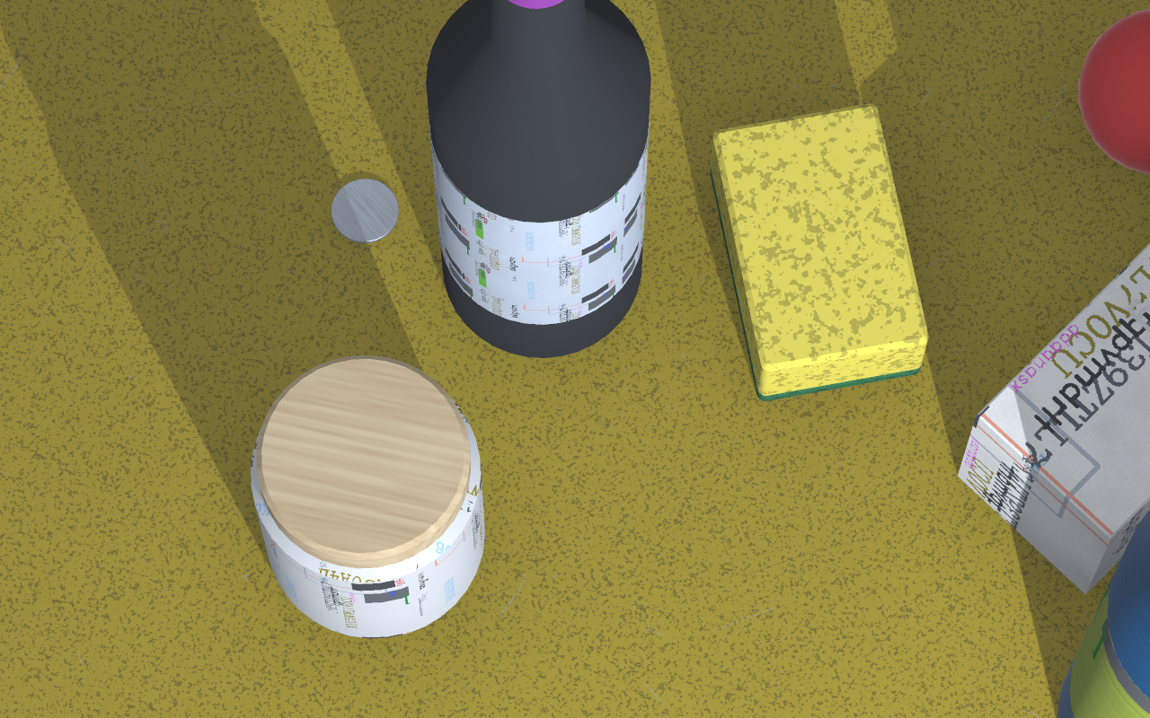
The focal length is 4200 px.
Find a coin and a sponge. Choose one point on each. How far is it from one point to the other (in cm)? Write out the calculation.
Coin: at (365, 211), depth ≈ 159.8 cm
Sponge: at (818, 252), depth ≈ 155.3 cm
Gap across the image ≈ 17.1 cm
Depth gap = 159.8 - 155.3 = 4.5 cm
Total distance = sqrt(gap across the image^2 + depth gap^2) = sqrt(17.1^2 + 4.5^2) = 17.7 cm
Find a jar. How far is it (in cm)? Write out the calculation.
Position in the image: (369, 496)
Opposite edges: (258, 518), (480, 474)
Size in the image = sqrt((480 - 258)^2 + (518 - 474)^2) = 226 px
Physical size ≈ 7.9 cm
Distance from the camera = focal length * physical size / size in the image = 4200 * 7.9 / 226 = 146.8 cm
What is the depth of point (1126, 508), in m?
1.483
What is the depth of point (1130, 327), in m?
1.504
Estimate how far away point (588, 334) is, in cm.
156.9
